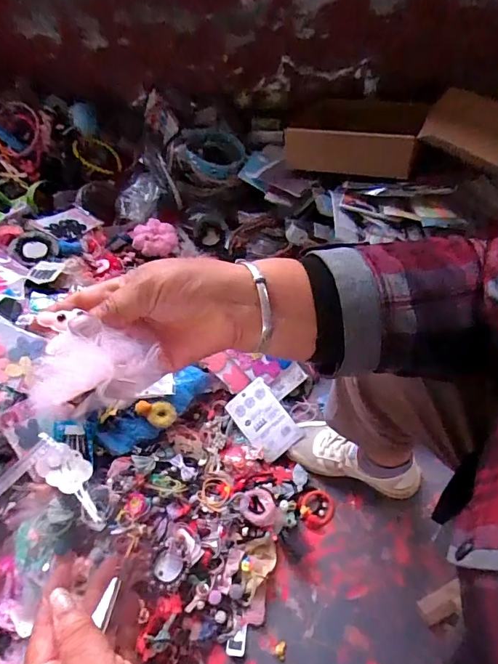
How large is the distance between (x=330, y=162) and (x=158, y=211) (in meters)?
0.445

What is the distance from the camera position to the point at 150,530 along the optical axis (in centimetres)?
71.4

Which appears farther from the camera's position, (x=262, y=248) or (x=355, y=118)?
(x=355, y=118)

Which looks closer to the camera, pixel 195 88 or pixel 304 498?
pixel 304 498

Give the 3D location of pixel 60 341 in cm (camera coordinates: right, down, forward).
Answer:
(-11.8, 0.6, 27.9)

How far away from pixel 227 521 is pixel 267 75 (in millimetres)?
1164

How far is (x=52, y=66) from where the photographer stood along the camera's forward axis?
1.334m

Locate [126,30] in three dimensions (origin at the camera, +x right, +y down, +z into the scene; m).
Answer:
(-0.338, -0.831, 1.269)

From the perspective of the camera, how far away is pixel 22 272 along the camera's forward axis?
2.891ft

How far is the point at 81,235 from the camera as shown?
1.024m

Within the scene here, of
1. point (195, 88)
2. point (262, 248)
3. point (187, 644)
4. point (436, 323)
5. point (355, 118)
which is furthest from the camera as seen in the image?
point (195, 88)

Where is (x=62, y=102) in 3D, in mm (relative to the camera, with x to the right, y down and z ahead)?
(-571, -700, 1401)

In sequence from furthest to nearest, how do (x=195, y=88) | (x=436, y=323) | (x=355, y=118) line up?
(x=195, y=88), (x=355, y=118), (x=436, y=323)

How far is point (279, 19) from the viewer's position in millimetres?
1131

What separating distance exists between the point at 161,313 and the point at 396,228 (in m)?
0.727

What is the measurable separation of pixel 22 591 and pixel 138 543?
191 mm

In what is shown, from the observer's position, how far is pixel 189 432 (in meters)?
0.827

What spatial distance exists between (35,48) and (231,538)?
4.582 feet

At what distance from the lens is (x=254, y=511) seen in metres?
0.720

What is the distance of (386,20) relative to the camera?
3.818 ft

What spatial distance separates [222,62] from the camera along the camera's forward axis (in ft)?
4.099

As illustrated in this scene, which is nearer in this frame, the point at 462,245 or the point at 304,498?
the point at 462,245
